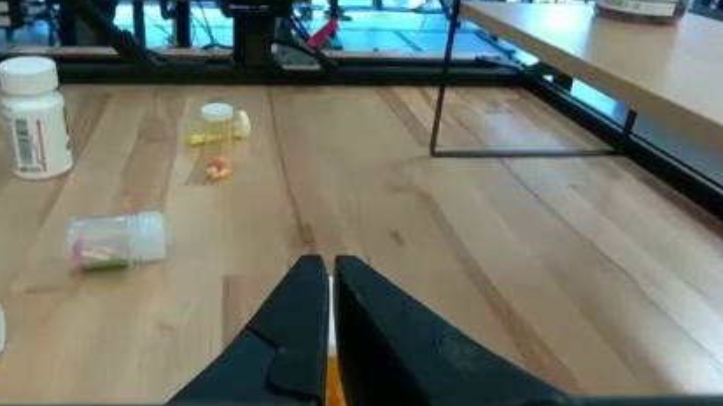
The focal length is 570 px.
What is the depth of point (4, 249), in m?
0.39
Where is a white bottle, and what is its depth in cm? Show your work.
Location: (37, 140)
Opposite edges: (25, 56), (43, 177)
Size in the image = √((43 − 25)² + (177 − 56)²) = 122 px
True size ≈ 10.1 cm
Distance from the camera = focal length × true size / size in the image = 570 × 10.1 / 122 = 47.2 cm
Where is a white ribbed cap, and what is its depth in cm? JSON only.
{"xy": [27, 72], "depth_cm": 44.5}
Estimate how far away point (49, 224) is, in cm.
42.0
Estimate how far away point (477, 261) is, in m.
0.40
